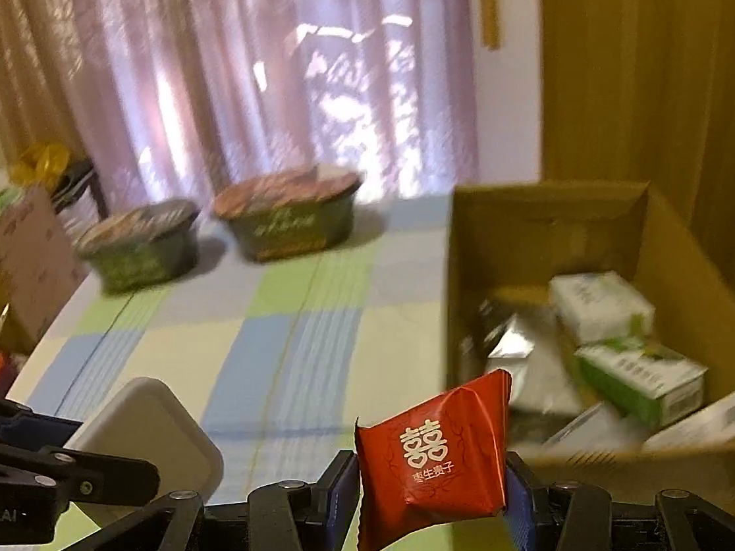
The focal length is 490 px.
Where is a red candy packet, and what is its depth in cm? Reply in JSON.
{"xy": [431, 464], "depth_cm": 13.1}
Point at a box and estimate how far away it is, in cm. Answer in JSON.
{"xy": [515, 238], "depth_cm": 50.7}
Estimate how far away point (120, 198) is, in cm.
149.2
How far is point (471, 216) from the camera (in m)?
0.492
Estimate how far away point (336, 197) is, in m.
0.594
